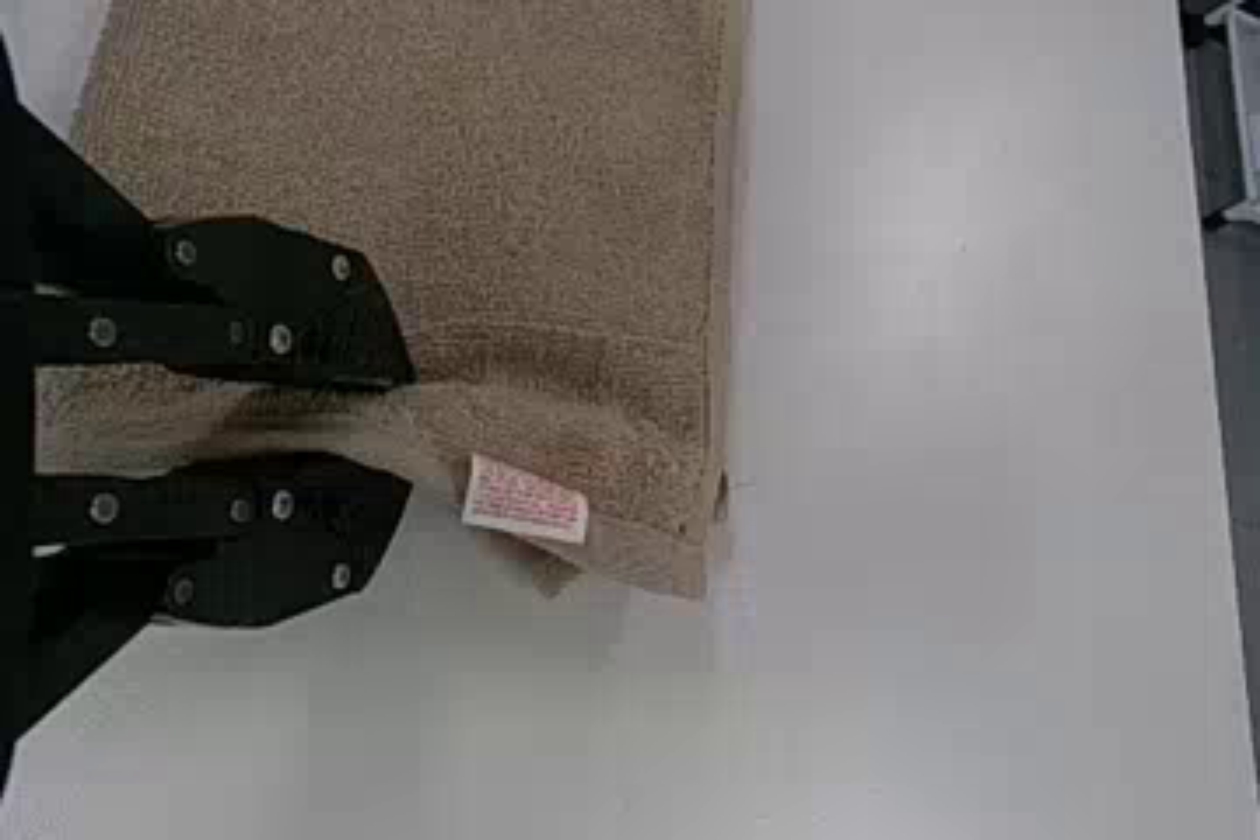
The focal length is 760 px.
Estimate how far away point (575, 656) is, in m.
0.202
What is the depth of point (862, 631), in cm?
23.0
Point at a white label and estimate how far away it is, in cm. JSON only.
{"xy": [526, 502], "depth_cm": 17.7}
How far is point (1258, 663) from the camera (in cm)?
134.6
